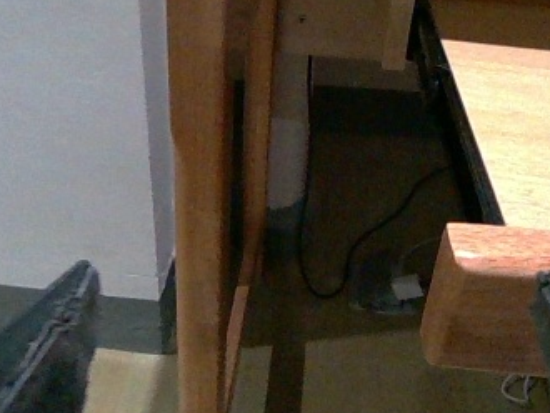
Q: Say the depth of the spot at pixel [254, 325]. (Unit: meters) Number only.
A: 1.022
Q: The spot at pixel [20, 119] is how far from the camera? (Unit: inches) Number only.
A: 29.9
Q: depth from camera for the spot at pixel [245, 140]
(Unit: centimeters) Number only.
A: 97.1
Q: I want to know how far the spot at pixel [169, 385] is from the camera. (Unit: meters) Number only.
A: 0.929
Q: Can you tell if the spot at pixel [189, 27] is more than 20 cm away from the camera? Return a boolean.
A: true
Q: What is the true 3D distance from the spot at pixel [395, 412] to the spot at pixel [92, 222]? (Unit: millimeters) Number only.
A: 477
